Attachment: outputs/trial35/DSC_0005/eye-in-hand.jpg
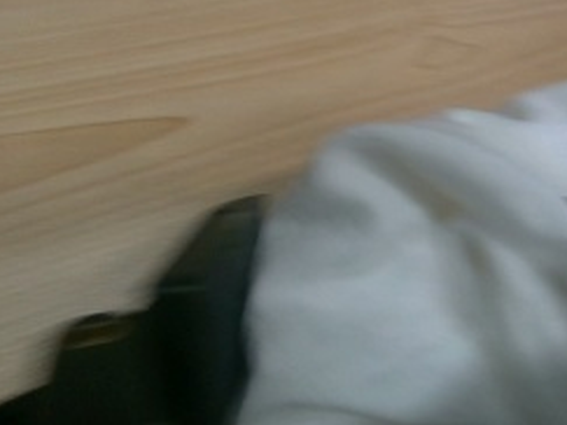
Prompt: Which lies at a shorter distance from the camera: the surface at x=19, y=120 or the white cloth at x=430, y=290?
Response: the white cloth at x=430, y=290

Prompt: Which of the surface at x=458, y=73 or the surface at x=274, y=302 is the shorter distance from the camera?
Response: the surface at x=274, y=302

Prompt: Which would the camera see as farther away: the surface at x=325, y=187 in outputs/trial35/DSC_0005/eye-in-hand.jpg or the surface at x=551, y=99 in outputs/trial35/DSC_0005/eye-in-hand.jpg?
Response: the surface at x=551, y=99 in outputs/trial35/DSC_0005/eye-in-hand.jpg

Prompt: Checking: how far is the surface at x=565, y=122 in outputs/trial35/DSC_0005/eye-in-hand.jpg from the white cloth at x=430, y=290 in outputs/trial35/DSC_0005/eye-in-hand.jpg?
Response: roughly 6.5 cm

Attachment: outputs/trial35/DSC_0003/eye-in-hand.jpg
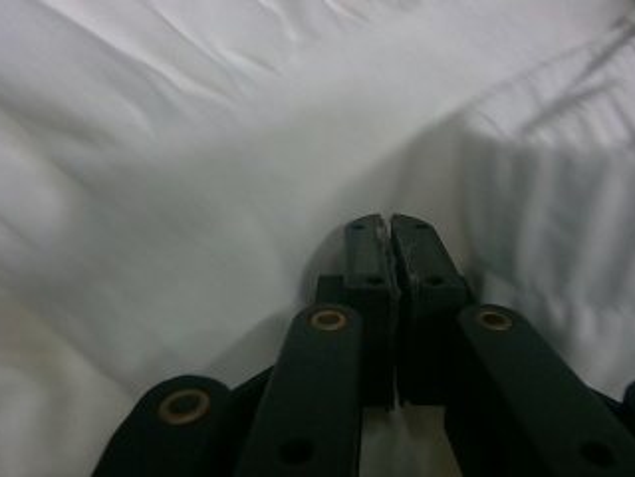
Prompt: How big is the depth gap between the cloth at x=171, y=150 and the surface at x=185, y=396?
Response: roughly 8.1 cm

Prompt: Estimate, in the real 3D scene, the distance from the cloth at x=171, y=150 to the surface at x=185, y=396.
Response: roughly 10.1 cm

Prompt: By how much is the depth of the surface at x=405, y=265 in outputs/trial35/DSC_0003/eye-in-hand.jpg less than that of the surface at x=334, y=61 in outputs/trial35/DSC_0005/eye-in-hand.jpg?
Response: 5.0 cm

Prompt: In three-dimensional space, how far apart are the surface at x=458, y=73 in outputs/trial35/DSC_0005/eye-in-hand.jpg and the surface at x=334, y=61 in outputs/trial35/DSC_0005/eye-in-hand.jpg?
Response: roughly 3.5 cm

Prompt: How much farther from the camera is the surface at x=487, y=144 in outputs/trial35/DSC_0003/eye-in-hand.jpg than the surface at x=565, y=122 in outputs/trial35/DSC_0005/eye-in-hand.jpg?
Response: 3.7 cm

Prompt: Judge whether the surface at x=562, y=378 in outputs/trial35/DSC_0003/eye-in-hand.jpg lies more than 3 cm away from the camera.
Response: yes

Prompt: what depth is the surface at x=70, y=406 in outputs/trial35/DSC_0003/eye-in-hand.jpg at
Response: roughly 11.2 cm

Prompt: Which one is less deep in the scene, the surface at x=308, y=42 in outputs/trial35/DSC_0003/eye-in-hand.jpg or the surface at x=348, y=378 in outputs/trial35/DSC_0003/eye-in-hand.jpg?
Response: the surface at x=348, y=378 in outputs/trial35/DSC_0003/eye-in-hand.jpg

